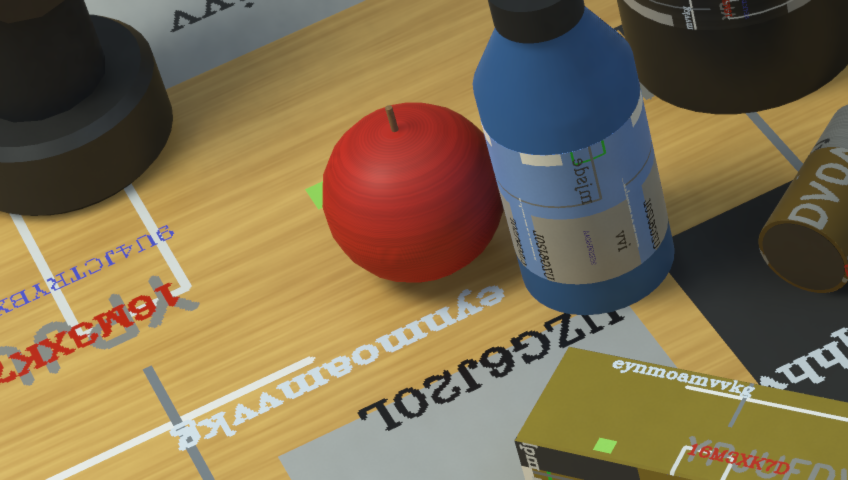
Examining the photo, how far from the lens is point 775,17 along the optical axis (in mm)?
1028

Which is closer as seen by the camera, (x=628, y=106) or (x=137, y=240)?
(x=628, y=106)

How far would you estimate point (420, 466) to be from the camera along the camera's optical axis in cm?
96.2

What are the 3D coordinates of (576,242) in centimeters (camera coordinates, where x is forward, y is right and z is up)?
(97.4, 5.1, -0.1)

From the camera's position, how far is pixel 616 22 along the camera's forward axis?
110.9 centimetres

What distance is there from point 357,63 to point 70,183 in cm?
12.3

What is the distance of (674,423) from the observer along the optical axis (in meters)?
0.901

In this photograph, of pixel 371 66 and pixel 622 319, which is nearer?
pixel 622 319

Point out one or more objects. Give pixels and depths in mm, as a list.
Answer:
- bottle [572, 156]: 948 mm

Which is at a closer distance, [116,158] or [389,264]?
[389,264]

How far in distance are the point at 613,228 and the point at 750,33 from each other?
104 millimetres

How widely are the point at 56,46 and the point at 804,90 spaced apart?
0.894 ft

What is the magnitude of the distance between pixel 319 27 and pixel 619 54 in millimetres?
225

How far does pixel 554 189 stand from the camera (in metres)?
0.958

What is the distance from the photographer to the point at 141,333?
1038mm

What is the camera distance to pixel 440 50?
1.119 metres

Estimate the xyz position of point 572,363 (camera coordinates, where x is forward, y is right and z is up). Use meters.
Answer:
(0.930, 0.047, -0.039)

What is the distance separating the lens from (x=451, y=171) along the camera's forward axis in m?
0.989
